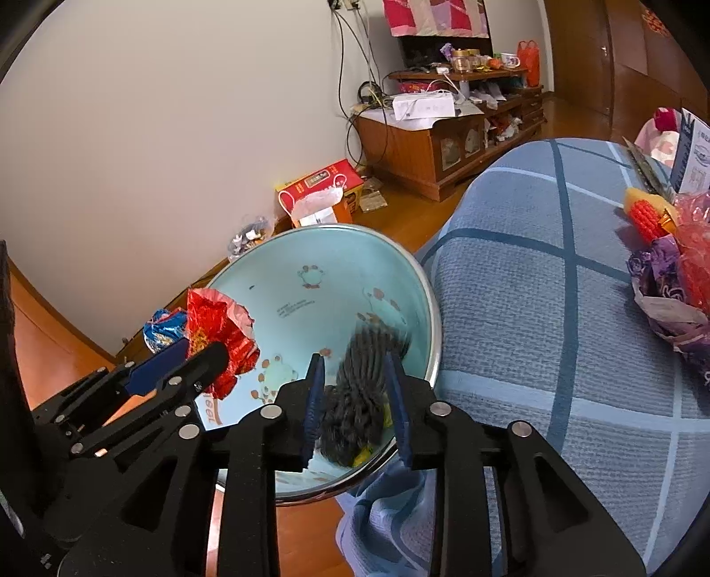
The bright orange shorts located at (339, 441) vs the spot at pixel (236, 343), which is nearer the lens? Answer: no bright orange shorts in this image
Give a pixel on the blue checked cloth, and its distance along the optical axis in inches. Answer: (554, 311), 5 inches
